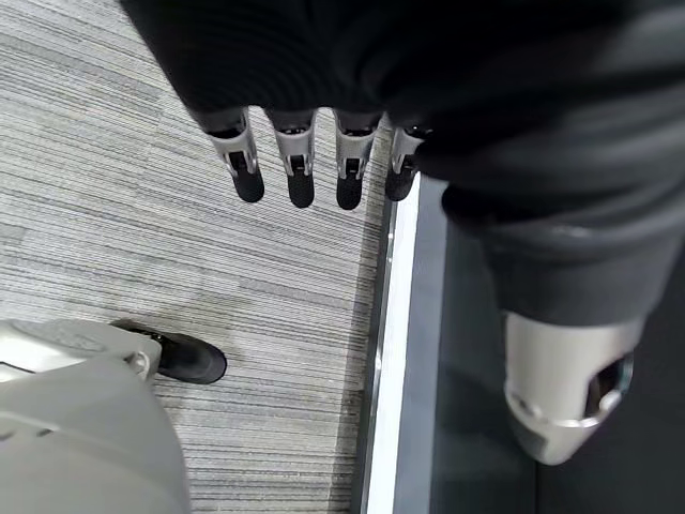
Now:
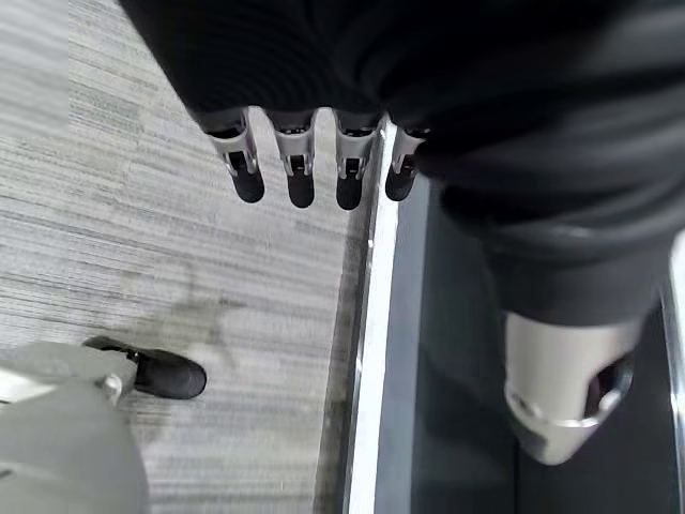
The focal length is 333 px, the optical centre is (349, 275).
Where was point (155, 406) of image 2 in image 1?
[177, 389]
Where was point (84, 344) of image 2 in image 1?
[109, 324]
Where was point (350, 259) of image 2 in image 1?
[368, 247]
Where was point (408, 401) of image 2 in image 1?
[428, 392]
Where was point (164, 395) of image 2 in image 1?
[185, 379]
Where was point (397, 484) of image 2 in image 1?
[416, 475]
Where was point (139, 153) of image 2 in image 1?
[160, 137]
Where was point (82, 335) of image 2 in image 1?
[107, 318]
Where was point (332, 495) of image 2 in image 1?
[349, 485]
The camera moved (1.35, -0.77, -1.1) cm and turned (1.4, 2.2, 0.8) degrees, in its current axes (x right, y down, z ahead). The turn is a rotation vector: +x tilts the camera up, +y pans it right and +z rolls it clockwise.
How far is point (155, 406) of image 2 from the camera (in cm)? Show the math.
In image 1: (177, 389)
Lens distortion: small
With the camera's turn undone = (177, 389) rotated by (-1.4, -2.2, -0.8) degrees = (161, 403)
Shift in x = 161 - 155 = 6 px, too small to triangulate
Depth by eye ≈ 55.7 cm
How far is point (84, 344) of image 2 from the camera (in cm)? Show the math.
In image 1: (109, 324)
Lens distortion: small
With the camera's turn undone = (109, 324) rotated by (-1.4, -2.2, -0.8) degrees = (89, 337)
Shift in y = 337 - 344 = -7 px, too small to triangulate
Depth by eye ≈ 52.9 cm
